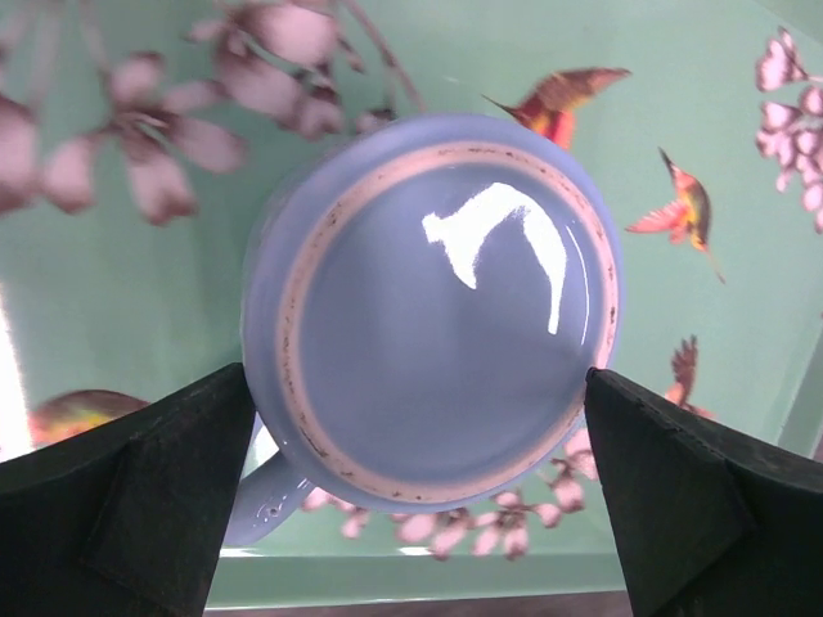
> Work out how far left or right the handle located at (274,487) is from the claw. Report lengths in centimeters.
3.8 cm to the left.
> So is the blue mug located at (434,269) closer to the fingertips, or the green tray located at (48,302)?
The blue mug.
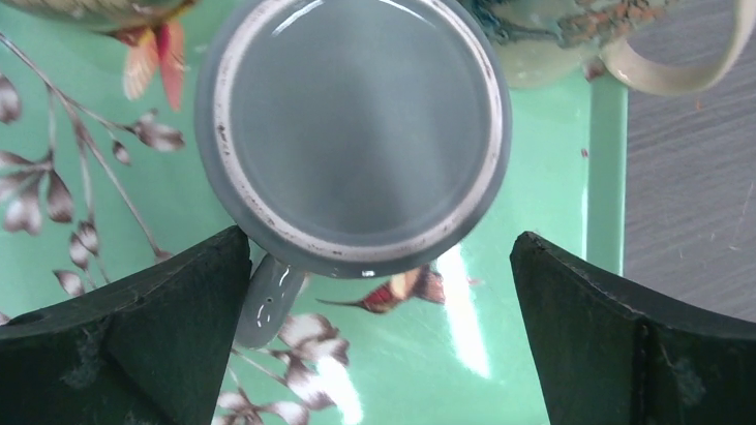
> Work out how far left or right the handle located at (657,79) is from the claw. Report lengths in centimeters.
14.0 cm to the right.
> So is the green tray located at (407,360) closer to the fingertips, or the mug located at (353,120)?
The mug.
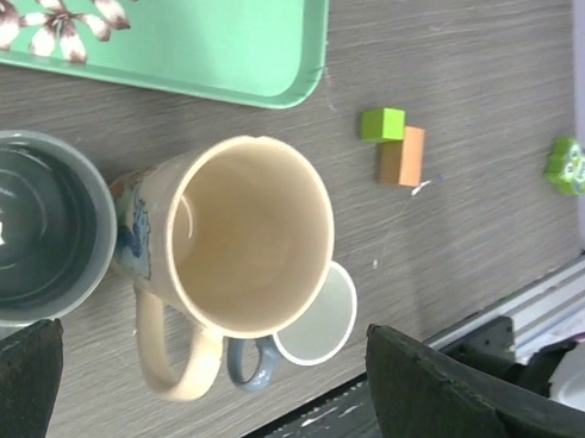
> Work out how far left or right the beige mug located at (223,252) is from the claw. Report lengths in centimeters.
0.4 cm to the right.
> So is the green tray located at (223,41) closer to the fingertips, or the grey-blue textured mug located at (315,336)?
The grey-blue textured mug.
